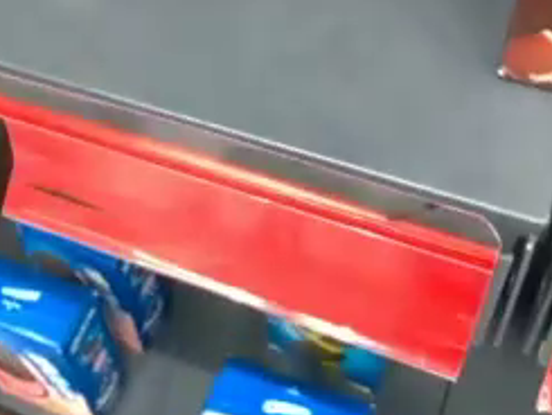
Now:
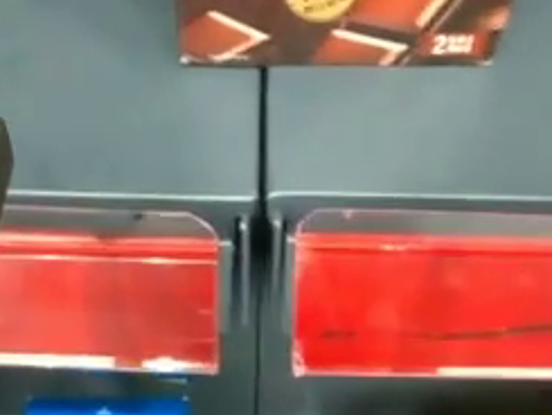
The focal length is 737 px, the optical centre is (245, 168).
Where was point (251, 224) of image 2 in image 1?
[535, 247]
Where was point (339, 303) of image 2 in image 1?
out of view
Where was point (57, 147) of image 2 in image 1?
[363, 125]
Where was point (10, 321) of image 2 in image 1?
[278, 271]
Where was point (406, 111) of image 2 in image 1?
out of view
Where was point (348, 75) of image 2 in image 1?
out of view
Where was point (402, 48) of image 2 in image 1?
out of view
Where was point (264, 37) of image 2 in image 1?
out of view
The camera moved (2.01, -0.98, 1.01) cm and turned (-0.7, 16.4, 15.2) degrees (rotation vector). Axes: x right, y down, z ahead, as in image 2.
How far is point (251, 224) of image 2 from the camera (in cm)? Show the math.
Match in image 1: (535, 247)
Lens distortion: small
Corrected for the turn = (535, 247) rotated by (0.7, -16.4, -15.2) degrees = (321, 186)
Parallax in x = 321 - 251 = 70 px
Pixels from centre = 321 - 245 = 76 px
Depth = (focal length * move right - pixels from centre * move ahead) / parallax = (737 * 2.01 - 76 * 1.01) / 70 = (1481.37 - 76.76) / 70 = 1404.61 / 70 = 20.1 cm
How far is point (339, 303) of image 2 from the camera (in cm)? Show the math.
Match in image 1: out of view, so can't triangulate
Depth by eye ≈ 19.1 cm
